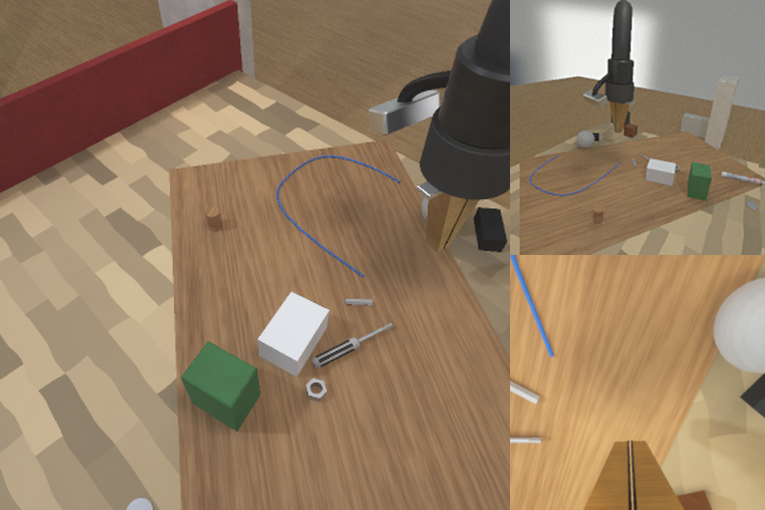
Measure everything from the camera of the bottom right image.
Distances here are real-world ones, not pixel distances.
The spot at (526,264) and the spot at (717,343) sit about 138 millimetres from each other.
The spot at (526,264) appears at a camera distance of 152 millimetres.
Comparing the spot at (603,415) with the spot at (717,343), the object at greater depth is the spot at (603,415).
